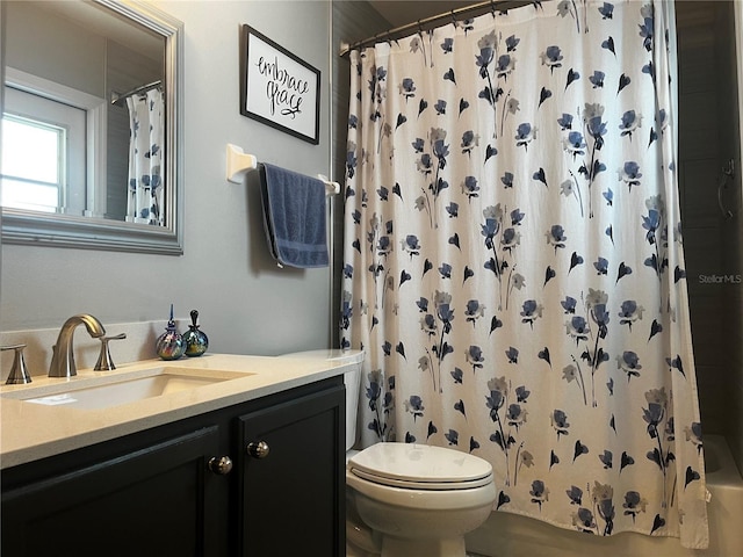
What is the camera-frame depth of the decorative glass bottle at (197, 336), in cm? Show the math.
Opposite edges: (192, 309), (197, 357)
Real span across the view ≈ 13.3 cm
Span in the image = sqrt((197 - 192)^2 + (357 - 309)^2) = 48 px
Focal length ≈ 550 px
Distance from the camera = focal length * real span / span in the image = 550 * 13.3 / 48 = 152.4 cm
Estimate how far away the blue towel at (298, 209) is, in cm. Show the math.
Opposite edges: (291, 170), (302, 269)
Real span across the view ≈ 35.8 cm
Span in the image = sqrt((302 - 291)^2 + (269 - 170)^2) = 100 px
Distance from the camera = focal length * real span / span in the image = 550 * 35.8 / 100 = 196.9 cm
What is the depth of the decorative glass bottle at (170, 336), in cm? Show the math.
Opposite edges: (170, 305), (184, 352)
Real span across the view ≈ 13.1 cm
Span in the image = sqrt((184 - 170)^2 + (352 - 305)^2) = 49 px
Distance from the camera = focal length * real span / span in the image = 550 * 13.1 / 49 = 147.0 cm
